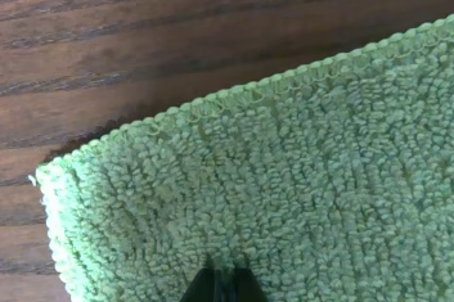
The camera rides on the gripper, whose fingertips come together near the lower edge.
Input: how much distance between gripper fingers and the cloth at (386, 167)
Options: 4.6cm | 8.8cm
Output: 4.6cm
